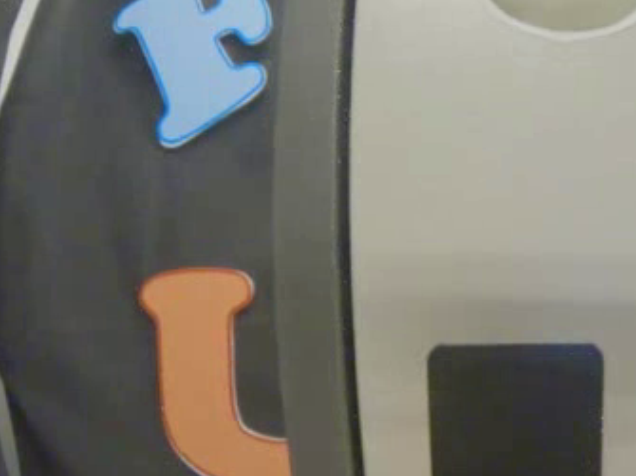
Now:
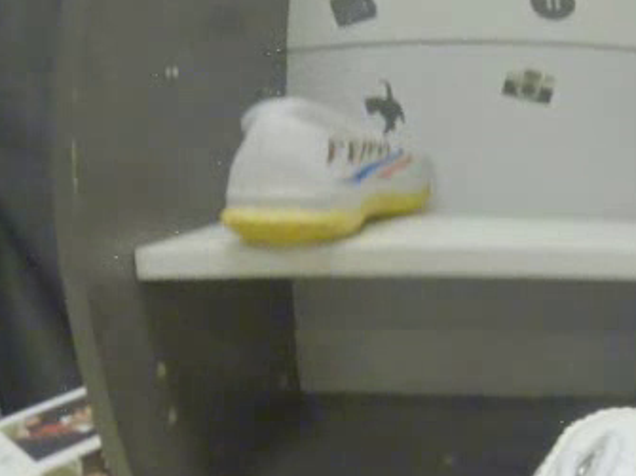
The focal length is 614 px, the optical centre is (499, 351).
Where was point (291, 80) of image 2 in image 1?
hidden
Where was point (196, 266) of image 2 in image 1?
out of view
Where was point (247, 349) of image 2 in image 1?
out of view
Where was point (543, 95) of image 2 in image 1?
out of view
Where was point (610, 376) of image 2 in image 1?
out of view
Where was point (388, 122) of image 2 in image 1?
out of view
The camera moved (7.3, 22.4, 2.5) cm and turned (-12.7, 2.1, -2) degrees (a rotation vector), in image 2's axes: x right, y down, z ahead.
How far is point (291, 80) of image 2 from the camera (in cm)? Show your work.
Same point in image 1: hidden, so can't triangulate
Depth ≈ 45.3 cm
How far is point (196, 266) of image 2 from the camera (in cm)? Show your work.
Same point in image 1: out of view, so can't triangulate
Depth ≈ 28.4 cm
